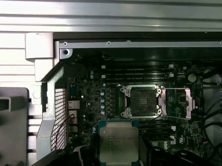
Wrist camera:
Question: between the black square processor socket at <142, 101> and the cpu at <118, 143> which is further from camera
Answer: The black square processor socket.

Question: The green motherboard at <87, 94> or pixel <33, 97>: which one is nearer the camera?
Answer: Pixel <33, 97>.

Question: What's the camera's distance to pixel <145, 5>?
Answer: Approx. 0.335m.

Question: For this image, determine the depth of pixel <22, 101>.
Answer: Approx. 0.314m.

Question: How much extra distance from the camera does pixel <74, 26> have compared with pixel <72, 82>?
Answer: Approx. 0.047m.

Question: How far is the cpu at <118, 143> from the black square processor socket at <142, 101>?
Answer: Approx. 0.175m.

